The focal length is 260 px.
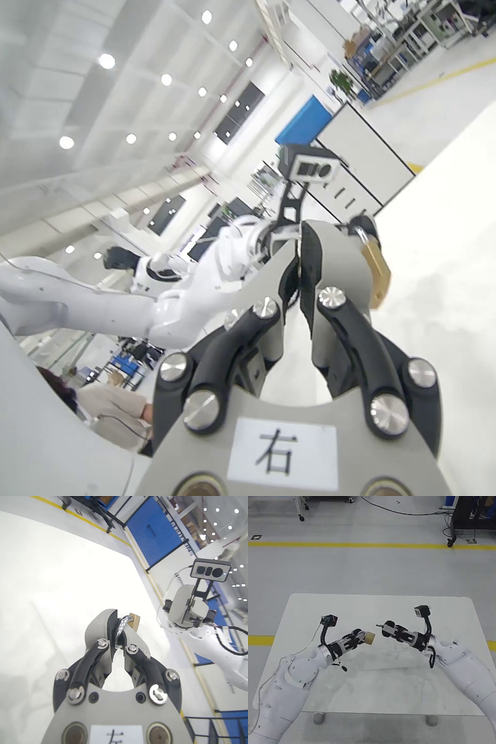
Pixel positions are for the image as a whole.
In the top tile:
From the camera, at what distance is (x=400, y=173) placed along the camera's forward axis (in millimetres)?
1964

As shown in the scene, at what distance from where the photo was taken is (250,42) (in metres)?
5.327

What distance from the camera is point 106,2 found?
9.104ft

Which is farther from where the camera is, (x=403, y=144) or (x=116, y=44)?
(x=116, y=44)

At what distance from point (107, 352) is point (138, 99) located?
445.6 centimetres

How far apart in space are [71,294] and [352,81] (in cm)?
608.7

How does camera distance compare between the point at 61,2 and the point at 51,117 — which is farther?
the point at 51,117

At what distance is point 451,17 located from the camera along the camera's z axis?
9.898 ft

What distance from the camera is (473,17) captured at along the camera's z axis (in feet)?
8.558

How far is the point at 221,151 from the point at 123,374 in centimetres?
497.4

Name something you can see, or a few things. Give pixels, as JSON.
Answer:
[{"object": "padlock", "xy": [377, 275]}]

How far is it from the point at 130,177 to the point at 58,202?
4.805 feet

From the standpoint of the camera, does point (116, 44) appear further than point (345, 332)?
Yes

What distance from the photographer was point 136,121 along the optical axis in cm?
463.6

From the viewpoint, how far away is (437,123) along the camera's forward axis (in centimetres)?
224.2

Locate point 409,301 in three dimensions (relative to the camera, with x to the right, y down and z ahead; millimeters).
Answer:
(228, 74, 331)

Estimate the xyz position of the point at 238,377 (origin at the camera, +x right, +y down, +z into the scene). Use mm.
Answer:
(-2, 37, 76)

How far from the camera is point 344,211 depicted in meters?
2.177
